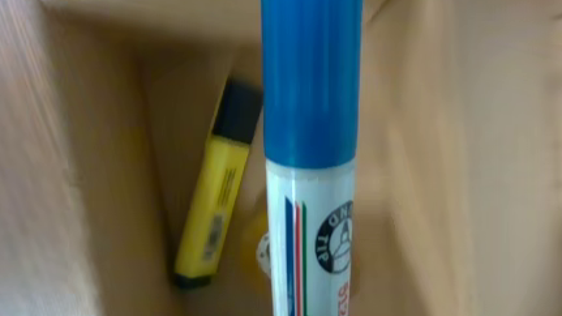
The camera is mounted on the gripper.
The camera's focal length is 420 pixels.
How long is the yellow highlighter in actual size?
Approximately 115 mm.
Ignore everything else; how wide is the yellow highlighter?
Somewhere near 22 mm.
